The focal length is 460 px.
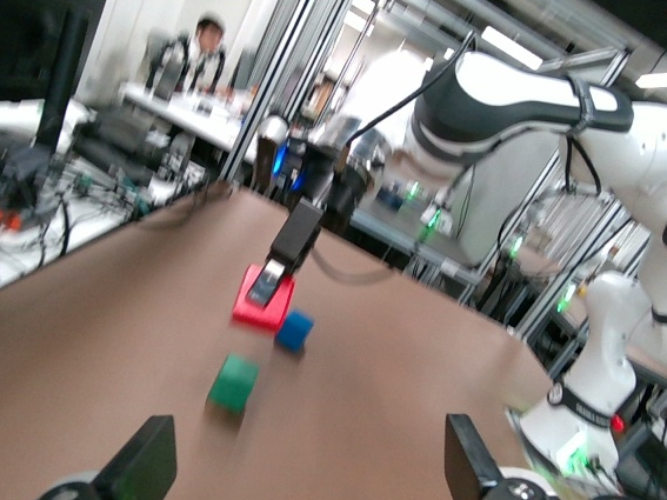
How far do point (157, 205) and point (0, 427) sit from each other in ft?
2.457

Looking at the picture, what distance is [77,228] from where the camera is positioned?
0.869 metres

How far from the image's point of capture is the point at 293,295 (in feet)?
3.519

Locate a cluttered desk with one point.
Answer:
(185, 99)

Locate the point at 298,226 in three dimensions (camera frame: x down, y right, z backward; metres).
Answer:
(-0.029, -0.043, -0.563)

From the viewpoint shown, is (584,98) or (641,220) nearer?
(584,98)

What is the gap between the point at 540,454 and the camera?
953mm

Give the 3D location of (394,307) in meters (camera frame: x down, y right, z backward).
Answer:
(0.167, 0.177, -1.317)

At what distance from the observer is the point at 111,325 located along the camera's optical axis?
2.235 feet

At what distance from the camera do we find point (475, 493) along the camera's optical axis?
0.375 ft

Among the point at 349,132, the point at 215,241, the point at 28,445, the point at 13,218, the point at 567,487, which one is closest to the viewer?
the point at 28,445

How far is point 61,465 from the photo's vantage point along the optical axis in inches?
18.15

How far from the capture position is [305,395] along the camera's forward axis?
0.753 metres

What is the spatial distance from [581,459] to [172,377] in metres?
0.852

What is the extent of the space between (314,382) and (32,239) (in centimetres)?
53.9

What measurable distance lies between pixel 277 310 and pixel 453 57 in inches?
14.28

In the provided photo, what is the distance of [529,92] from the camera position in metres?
0.501
